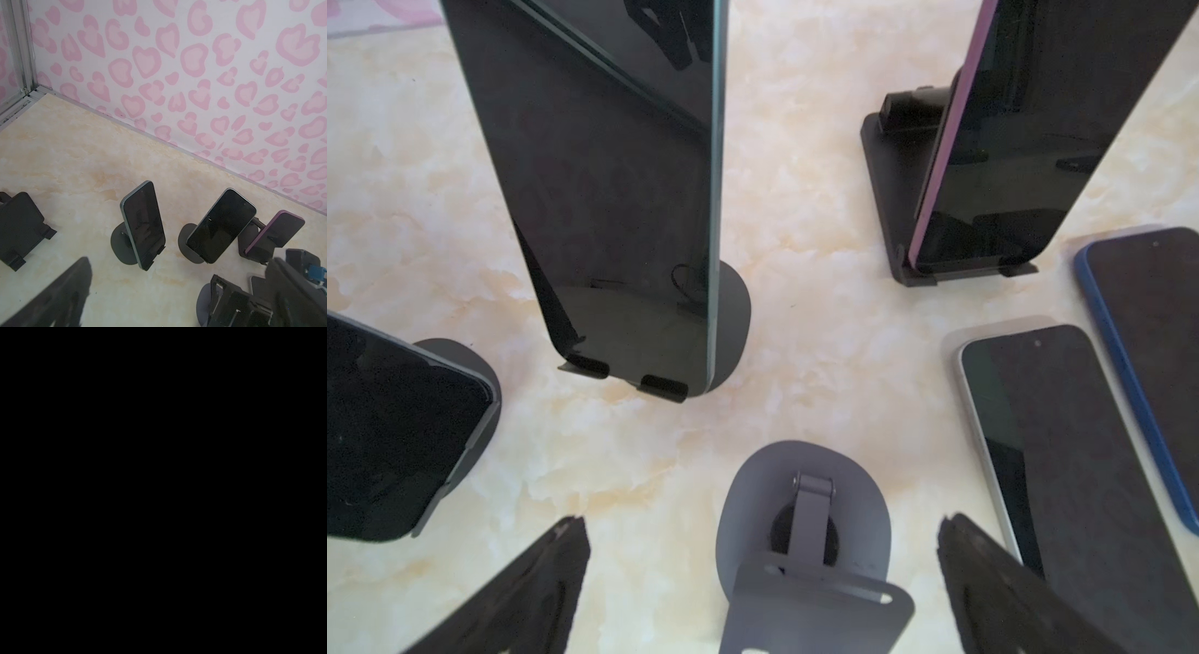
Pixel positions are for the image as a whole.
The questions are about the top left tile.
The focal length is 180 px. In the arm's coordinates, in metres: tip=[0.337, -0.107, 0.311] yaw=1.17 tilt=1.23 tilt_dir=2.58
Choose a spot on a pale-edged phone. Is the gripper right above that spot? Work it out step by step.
Pale-edged phone: at (143, 223)
Going straight down, the gripper lands at: (98, 318)
Error right in the image ≈ 0.031 m
Error up in the image ≈ 0.115 m
Image right, in the arm's axes = (cos(yaw), sin(yaw)) = (cos(1.17), sin(1.17)) = (0.390, 0.921)
Image up, in the arm's axes = (-sin(yaw), cos(yaw)) = (-0.921, 0.390)
Move = error right × image right + error up × image up = 0.031 × (0.390, 0.921) + 0.115 × (-0.921, 0.390) = (-0.094, 0.073) m
New position = tip + move = (0.337, -0.107) + (-0.094, 0.073) = (0.243, -0.034) m
Distance to move = √((-0.094)² + 0.073²) = 0.119 m
Lined up (within 0.02 m)? 0.119 ≥ 0.02, so no
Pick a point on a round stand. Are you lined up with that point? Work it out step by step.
Round stand: at (122, 248)
Going straight down, the gripper lands at: (98, 318)
Error right in the image ≈ 0.016 m
Error up in the image ≈ 0.102 m
Image right, in the arm's axes = (cos(yaw), sin(yaw)) = (cos(1.17), sin(1.17)) = (0.390, 0.921)
Image up, in the arm's axes = (-sin(yaw), cos(yaw)) = (-0.921, 0.390)
Move = error right × image right + error up × image up = 0.016 × (0.390, 0.921) + 0.102 × (-0.921, 0.390) = (-0.088, 0.055) m
New position = tip + move = (0.337, -0.107) + (-0.088, 0.055) = (0.249, -0.052) m
Distance to move = √((-0.088)² + 0.055²) = 0.104 m
Lined up (within 0.02 m)? 0.104 ≥ 0.02, so no
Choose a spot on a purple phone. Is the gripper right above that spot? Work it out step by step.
Purple phone: at (274, 229)
Going straight down, the gripper lands at: (98, 318)
Error right in the image ≈ 0.329 m
Error up in the image ≈ 0.149 m
Image right, in the arm's axes = (cos(yaw), sin(yaw)) = (cos(1.17), sin(1.17)) = (0.390, 0.921)
Image up, in the arm's axes = (-sin(yaw), cos(yaw)) = (-0.921, 0.390)
Move = error right × image right + error up × image up = 0.329 × (0.390, 0.921) + 0.149 × (-0.921, 0.390) = (-0.009, 0.361) m
New position = tip + move = (0.337, -0.107) + (-0.009, 0.361) = (0.328, 0.254) m
Distance to move = √((-0.009)² + 0.361²) = 0.361 m
Lined up (within 0.02 m)? 0.361 ≥ 0.02, so no
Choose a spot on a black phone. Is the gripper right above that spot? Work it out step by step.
Black phone: at (221, 223)
Going straight down, the gripper lands at: (98, 318)
Error right in the image ≈ 0.179 m
Error up in the image ≈ 0.133 m
Image right, in the arm's axes = (cos(yaw), sin(yaw)) = (cos(1.17), sin(1.17)) = (0.390, 0.921)
Image up, in the arm's axes = (-sin(yaw), cos(yaw)) = (-0.921, 0.390)
Move = error right × image right + error up × image up = 0.179 × (0.390, 0.921) + 0.133 × (-0.921, 0.390) = (-0.053, 0.217) m
New position = tip + move = (0.337, -0.107) + (-0.053, 0.217) = (0.284, 0.110) m
Distance to move = √((-0.053)² + 0.217²) = 0.223 m
Lined up (within 0.02 m)? 0.223 ≥ 0.02, so no
